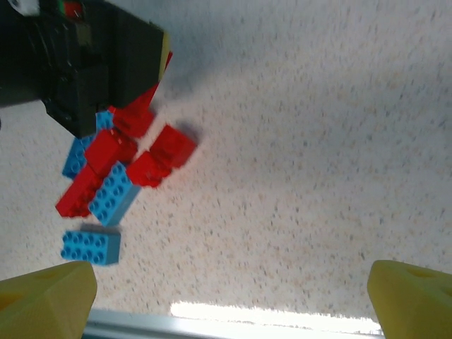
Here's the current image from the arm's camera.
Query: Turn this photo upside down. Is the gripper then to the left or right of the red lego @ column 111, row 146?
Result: left
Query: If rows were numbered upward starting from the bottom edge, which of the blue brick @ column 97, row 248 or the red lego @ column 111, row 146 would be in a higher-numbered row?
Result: the red lego
